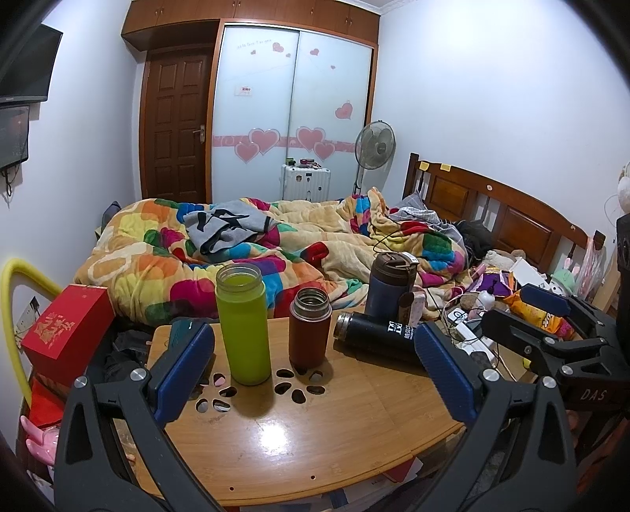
Guess how far the black cup near <376, 338> is from the lens. Round it.
Answer: roughly 38cm
Does the photo show a short red-brown cup?
Answer: yes
What's the depth to the tall green cup? Round it.
Answer: roughly 27cm
What distance is the colourful quilt near <244, 251> from the camera at? Round it.
Answer: roughly 78cm
how far point <421, 403> from point <411, 72>
Round it.
Answer: roughly 221cm
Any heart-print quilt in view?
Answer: no
